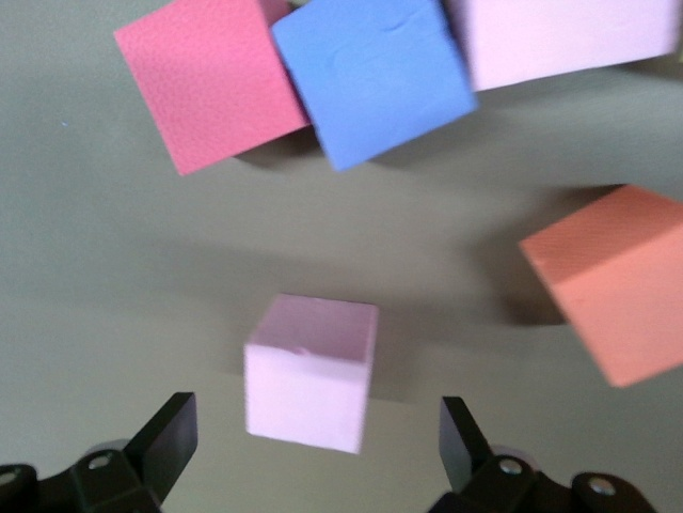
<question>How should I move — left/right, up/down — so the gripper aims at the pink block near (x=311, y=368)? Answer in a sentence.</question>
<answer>For the TCP to aim directly at the pink block near (x=311, y=368), the required in-plane correction is 0.7 centimeters to the left and 0.5 centimeters up.</answer>
